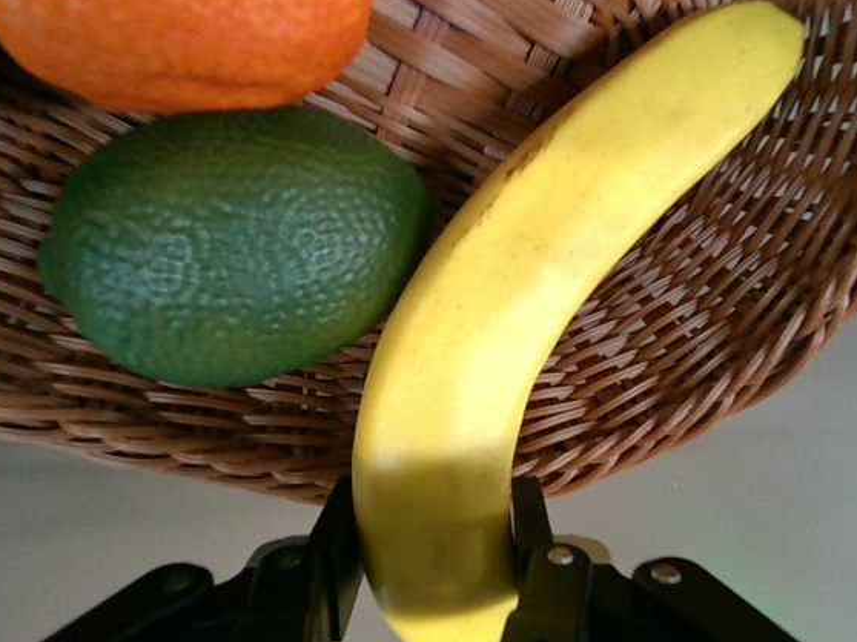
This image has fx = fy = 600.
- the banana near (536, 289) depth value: 12.7cm
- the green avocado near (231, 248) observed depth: 11.9cm
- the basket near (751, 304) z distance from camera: 16.7cm
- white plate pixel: not in frame
